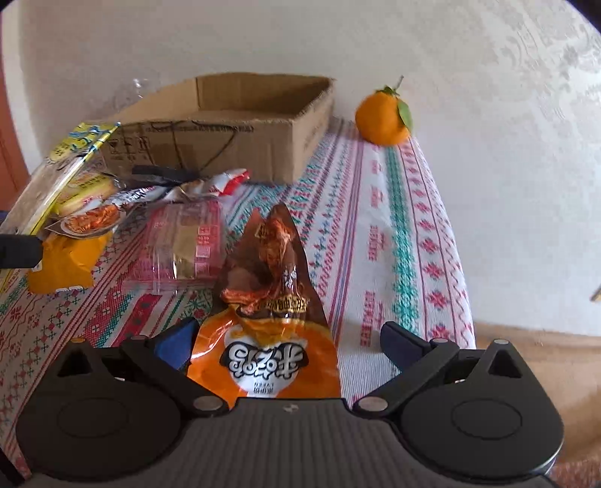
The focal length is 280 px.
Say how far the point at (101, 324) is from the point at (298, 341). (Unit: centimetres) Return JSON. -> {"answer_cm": 12.9}
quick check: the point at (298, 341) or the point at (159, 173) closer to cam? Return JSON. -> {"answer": "point at (298, 341)"}
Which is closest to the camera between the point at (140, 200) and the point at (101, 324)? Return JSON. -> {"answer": "point at (101, 324)"}
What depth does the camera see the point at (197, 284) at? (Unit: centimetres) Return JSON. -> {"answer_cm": 17.3}
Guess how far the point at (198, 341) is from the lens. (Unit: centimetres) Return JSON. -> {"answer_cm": 13.2}
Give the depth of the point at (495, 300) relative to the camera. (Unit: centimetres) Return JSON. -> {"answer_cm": 62.4}
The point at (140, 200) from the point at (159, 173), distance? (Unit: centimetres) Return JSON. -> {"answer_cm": 3.1}
